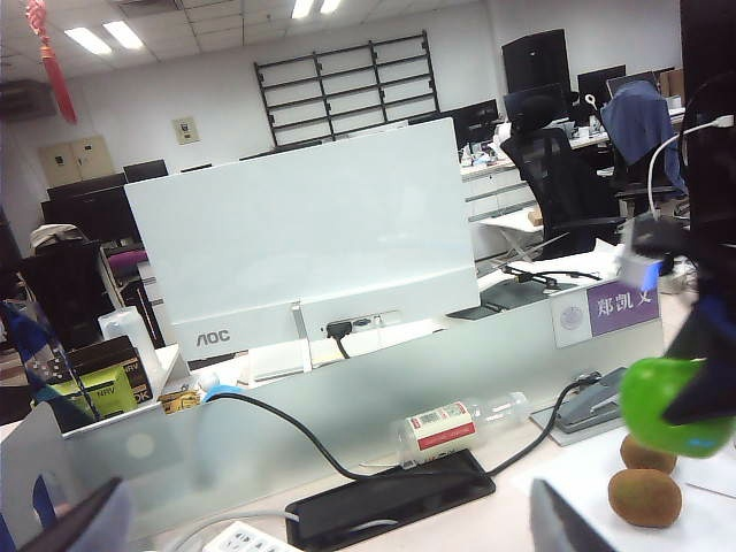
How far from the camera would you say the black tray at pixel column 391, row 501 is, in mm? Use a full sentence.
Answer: From the viewpoint of this photo, the black tray at pixel column 391, row 501 is 660 mm away.
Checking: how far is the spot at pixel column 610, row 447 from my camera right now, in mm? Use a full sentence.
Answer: The spot at pixel column 610, row 447 lies at roughly 683 mm from the camera.
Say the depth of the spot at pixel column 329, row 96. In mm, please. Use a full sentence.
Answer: The distance between the lens and the spot at pixel column 329, row 96 is 6635 mm.
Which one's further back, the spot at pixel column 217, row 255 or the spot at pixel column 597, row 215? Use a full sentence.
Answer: Given the spot at pixel column 217, row 255 and the spot at pixel column 597, row 215, the farther one from the lens is the spot at pixel column 597, row 215.
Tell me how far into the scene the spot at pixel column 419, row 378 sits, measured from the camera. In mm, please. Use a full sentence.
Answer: The range from the camera to the spot at pixel column 419, row 378 is 761 mm.
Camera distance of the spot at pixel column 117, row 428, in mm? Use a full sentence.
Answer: The camera is separated from the spot at pixel column 117, row 428 by 675 mm.
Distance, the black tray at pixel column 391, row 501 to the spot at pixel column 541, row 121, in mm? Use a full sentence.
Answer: The straight-line distance between the black tray at pixel column 391, row 501 and the spot at pixel column 541, row 121 is 2138 mm.
